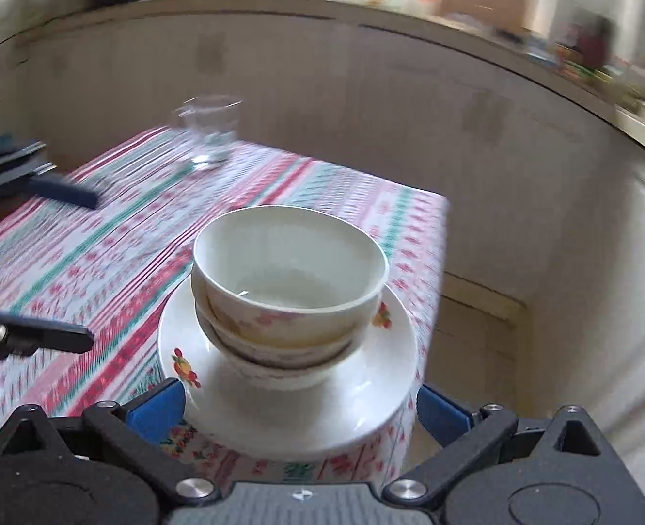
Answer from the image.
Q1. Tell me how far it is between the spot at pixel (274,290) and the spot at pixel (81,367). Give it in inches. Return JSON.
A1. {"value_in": 6.9}

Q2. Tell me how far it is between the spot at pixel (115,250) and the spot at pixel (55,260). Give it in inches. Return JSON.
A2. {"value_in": 3.1}

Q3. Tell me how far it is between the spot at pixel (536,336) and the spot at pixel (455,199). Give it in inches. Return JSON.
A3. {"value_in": 19.1}

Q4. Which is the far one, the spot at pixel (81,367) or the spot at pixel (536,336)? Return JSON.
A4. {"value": "spot at pixel (536,336)"}

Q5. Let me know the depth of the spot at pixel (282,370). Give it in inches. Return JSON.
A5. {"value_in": 8.0}

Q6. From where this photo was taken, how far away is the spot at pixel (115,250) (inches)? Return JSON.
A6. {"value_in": 14.0}

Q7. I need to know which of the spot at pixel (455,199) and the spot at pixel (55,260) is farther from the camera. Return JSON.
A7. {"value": "spot at pixel (455,199)"}

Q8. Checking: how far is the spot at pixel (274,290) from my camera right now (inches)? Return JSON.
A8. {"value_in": 10.5}

